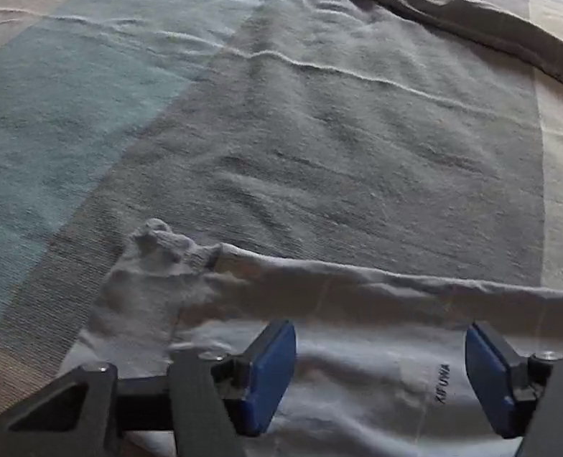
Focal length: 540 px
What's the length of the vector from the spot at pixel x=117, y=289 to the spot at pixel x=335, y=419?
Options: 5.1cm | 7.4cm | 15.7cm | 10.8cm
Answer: 10.8cm
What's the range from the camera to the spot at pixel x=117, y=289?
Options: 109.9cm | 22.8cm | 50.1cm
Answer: 22.8cm
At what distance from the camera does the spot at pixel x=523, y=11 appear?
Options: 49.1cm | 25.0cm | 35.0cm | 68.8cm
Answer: 49.1cm
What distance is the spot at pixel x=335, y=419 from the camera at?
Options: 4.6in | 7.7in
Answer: 7.7in
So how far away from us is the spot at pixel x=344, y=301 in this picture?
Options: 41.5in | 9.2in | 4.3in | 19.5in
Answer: 9.2in
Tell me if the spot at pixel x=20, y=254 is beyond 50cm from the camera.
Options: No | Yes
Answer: No
